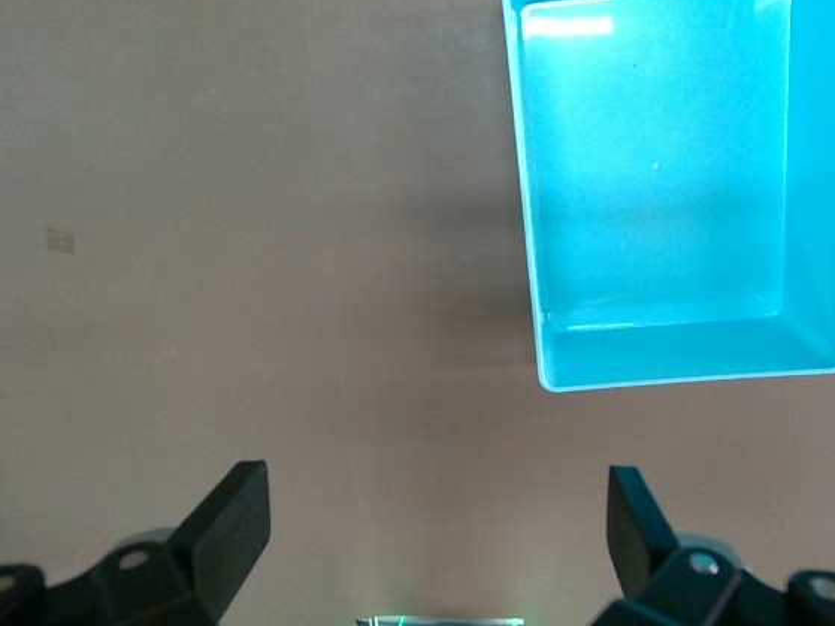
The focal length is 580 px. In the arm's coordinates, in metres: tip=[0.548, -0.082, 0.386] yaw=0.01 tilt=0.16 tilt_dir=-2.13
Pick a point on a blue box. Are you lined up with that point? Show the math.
Blue box: at (692, 72)
Spot straight below the gripper: (501, 231)
Gap right in the picture ~ 0.161 m
Gap up in the picture ~ 0.137 m
Picture right, in the arm's axes = (cos(yaw), sin(yaw)) = (cos(0.01), sin(0.01)) = (1.000, 0.010)
Picture up, in the arm's axes = (-sin(yaw), cos(yaw)) = (-0.010, 1.000)
Move = gap right * picture right + gap up * picture up = 0.161 * (1.000, 0.010) + 0.137 * (-0.010, 1.000) = (0.160, 0.139) m
Goal = tip + move = (0.548, -0.082) + (0.160, 0.139) = (0.708, 0.057) m
Length of the move = sqrt(0.160**2 + 0.139**2) = 0.212 m
Lined up (within 0.02 m)? 0.212 >= 0.02, so no
